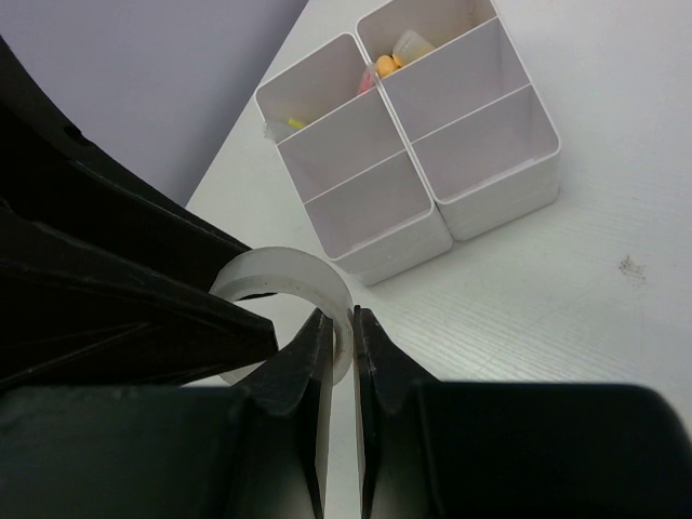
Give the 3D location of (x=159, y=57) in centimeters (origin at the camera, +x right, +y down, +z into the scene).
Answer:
(-21.7, -23.7, 50.1)

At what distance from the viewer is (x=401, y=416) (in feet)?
0.14

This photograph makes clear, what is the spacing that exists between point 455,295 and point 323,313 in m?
0.24

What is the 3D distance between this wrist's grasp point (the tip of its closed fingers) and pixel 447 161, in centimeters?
22.6

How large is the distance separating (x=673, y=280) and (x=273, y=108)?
0.33m

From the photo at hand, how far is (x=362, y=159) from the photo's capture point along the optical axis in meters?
0.38

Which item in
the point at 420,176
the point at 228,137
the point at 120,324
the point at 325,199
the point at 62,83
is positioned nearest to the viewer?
the point at 120,324

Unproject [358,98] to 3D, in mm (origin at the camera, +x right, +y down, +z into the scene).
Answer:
(13, -124, 331)

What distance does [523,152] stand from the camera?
1.165 feet

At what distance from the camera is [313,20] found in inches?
23.08

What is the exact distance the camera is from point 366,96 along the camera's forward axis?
33.1cm

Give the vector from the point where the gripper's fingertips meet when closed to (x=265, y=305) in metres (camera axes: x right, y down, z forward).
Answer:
(-0.079, 0.028, 0.289)

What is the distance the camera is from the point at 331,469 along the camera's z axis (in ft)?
1.13

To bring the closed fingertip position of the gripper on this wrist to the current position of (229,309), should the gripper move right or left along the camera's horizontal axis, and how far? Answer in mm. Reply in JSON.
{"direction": "left", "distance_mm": 32}

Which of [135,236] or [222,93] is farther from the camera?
[222,93]

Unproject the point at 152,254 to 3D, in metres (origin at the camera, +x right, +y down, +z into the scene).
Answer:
(-0.064, -0.001, 0.143)

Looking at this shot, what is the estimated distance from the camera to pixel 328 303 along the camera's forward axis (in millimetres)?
131

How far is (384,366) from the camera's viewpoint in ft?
0.30

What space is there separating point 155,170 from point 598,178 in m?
0.49

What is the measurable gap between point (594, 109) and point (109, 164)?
382 millimetres

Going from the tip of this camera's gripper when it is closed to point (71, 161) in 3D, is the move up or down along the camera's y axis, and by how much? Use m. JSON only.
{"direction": "up", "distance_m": 0.049}

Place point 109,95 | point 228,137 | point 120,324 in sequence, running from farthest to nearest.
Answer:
point 228,137 > point 109,95 > point 120,324

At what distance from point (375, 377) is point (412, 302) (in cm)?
29.1

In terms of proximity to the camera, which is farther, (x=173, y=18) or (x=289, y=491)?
(x=173, y=18)

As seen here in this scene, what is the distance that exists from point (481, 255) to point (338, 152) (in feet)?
0.49

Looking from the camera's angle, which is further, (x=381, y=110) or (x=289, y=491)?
(x=381, y=110)

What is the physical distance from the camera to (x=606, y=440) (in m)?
0.03
